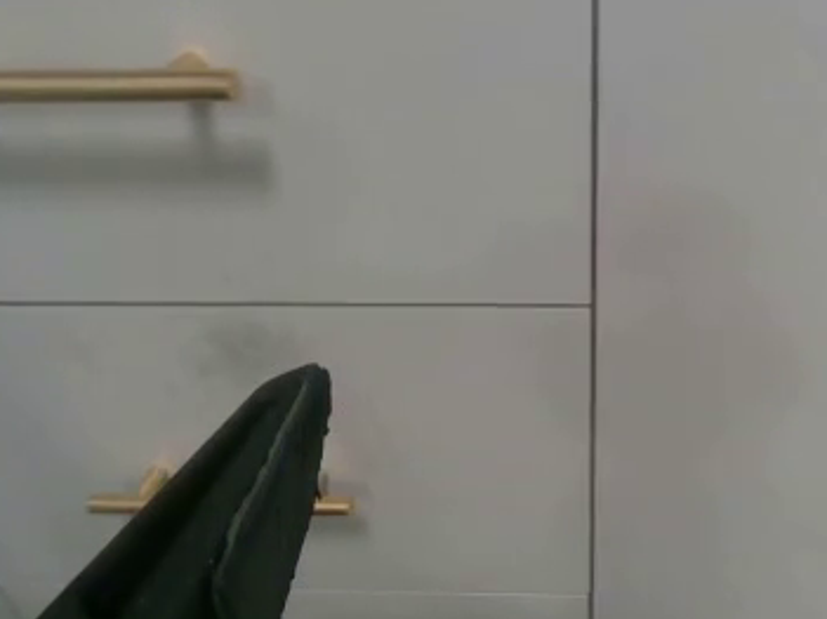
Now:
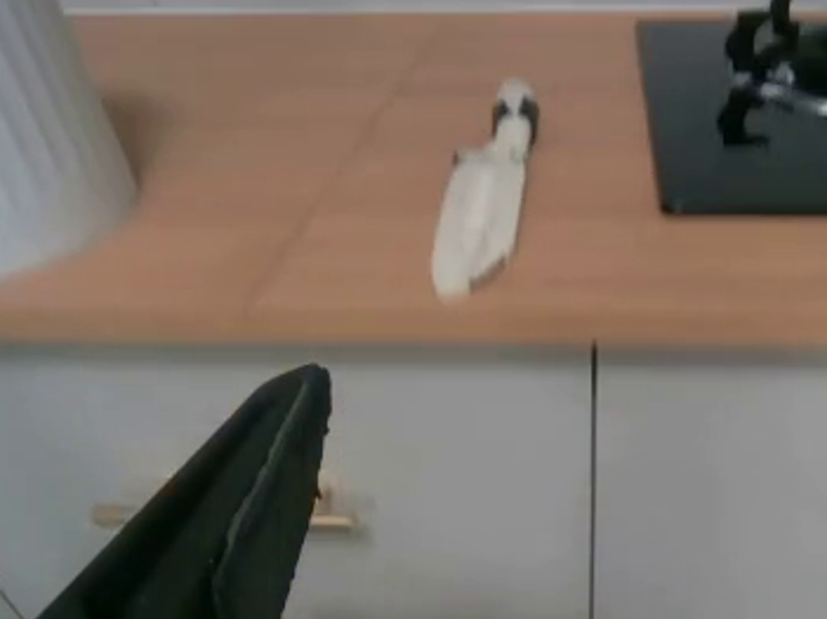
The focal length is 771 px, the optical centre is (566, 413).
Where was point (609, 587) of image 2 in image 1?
[605, 326]
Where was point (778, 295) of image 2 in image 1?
out of view
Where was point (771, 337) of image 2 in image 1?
out of view
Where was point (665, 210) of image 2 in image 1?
out of view
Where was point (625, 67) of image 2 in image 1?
out of view
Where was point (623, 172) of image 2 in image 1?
out of view
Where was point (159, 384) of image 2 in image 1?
out of view
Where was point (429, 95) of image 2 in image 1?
out of view
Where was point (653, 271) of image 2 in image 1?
out of view
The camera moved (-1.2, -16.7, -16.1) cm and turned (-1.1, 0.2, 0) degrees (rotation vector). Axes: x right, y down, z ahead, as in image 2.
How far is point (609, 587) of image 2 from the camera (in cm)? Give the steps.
In image 1: (605, 326)
Lens distortion: small
Without the rotation = (605, 326) rotated by (1.1, -0.2, 0) degrees = (602, 311)
Parallax in y = 311 - 587 = -276 px
Pixels from centre = 311 - 413 = -102 px
Depth = (focal length * move down - pixels from centre * move ahead) / parallax = (771 * (-16.7) - (-102) * (-16.1)) / (-276) = (-12875.7 - 1642.2) / (-276) = -14517.9 / (-276) = 52.6 cm
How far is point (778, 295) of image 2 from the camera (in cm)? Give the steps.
In image 1: out of view, so can't triangulate
Estimated depth: about 35.3 cm
